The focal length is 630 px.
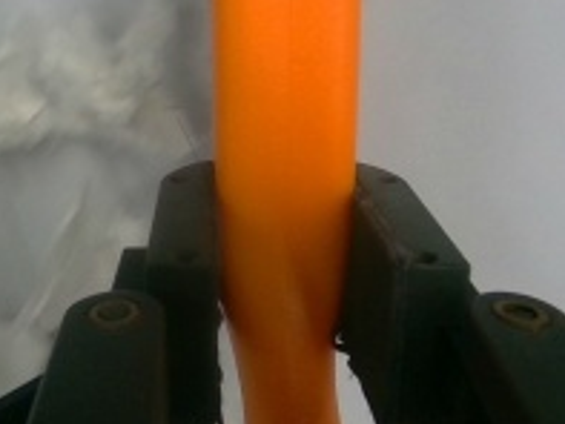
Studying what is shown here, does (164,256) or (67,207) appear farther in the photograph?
(67,207)

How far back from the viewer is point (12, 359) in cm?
17.2

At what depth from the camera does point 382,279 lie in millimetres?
82

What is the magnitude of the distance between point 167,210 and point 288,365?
0.100ft

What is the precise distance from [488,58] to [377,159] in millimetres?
50

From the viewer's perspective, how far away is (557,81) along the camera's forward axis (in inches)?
8.25

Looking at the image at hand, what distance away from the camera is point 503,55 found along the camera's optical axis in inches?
8.12

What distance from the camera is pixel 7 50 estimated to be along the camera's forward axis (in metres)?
0.179

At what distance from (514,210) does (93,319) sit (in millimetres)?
167

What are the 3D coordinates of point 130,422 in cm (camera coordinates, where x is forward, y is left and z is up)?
(5.5, 1.4, -1.9)

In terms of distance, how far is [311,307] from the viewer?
3.81 inches

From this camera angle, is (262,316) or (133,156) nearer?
(262,316)

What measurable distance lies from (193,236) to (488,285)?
0.144 m

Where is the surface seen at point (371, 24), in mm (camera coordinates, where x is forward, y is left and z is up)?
(198, -28, 60)

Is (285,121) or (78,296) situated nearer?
(285,121)

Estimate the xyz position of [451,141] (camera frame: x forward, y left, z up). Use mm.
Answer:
(203, -53, 23)

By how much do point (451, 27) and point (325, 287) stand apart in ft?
0.448

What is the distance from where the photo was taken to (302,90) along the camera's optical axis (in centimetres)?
8.9

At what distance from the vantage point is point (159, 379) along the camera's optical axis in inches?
2.42

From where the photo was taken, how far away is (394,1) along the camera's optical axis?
0.200 meters
